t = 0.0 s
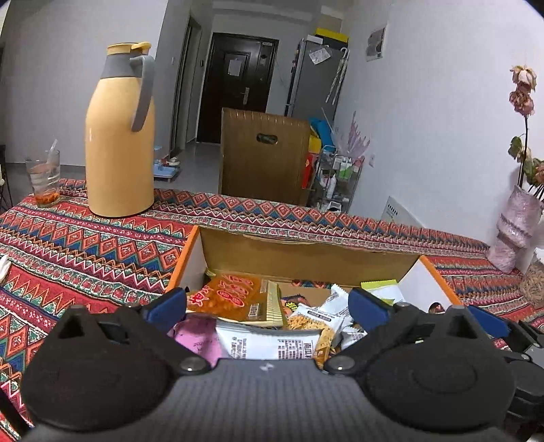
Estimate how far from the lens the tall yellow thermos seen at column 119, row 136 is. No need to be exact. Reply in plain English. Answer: Depth: 34 centimeters.
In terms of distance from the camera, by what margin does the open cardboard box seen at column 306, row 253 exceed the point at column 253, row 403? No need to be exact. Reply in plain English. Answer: That's about 28 centimeters.
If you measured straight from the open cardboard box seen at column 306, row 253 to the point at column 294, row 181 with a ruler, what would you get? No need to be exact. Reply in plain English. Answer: That's roughly 83 centimeters.
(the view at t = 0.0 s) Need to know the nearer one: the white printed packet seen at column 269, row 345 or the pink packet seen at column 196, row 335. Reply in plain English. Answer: The white printed packet, I think.
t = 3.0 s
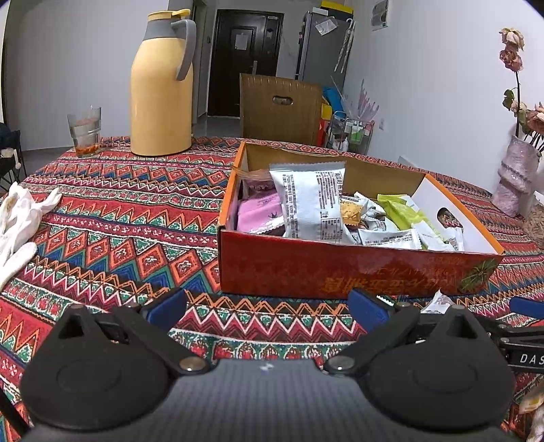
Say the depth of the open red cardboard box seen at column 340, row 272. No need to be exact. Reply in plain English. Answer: It's 20 centimeters away.
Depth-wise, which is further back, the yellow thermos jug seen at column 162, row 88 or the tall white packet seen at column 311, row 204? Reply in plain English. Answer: The yellow thermos jug, I'd say.
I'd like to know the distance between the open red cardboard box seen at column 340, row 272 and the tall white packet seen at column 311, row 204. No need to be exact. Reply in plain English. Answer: That's roughly 6 centimeters.
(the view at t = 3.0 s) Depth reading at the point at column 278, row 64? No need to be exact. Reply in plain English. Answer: Close to 389 centimeters.
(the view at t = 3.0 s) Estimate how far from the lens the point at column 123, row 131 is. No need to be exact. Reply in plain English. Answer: 239 centimeters.
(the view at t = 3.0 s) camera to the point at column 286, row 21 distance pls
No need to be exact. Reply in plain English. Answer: 338 centimeters from the camera.
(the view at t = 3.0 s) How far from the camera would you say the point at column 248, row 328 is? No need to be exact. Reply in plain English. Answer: It's about 19 centimeters away.
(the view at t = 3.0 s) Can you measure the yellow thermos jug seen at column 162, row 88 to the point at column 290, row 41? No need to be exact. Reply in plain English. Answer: Looks like 445 centimeters.
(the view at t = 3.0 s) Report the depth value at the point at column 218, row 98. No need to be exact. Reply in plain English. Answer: About 422 centimeters from the camera.
